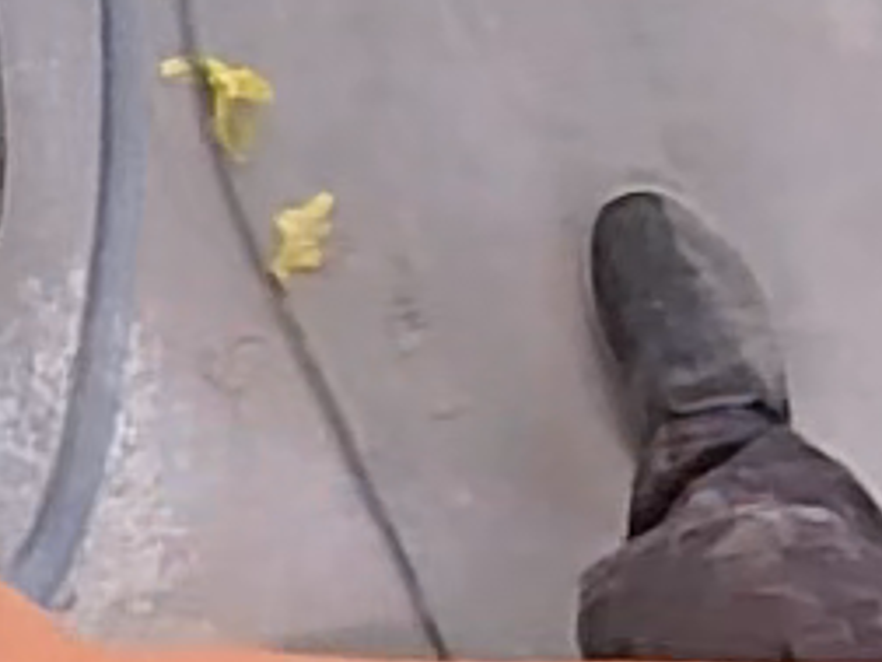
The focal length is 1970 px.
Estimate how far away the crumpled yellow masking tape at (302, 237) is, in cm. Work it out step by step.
Edges: (327, 191), (285, 283)
True size ≈ 6.4 cm
Size in pixels = √((327 − 285)² + (283 − 191)²) = 101 px
Distance = focal length × true size ÷ size in pixels = 1970 × 6.4 ÷ 101 = 124.8 cm
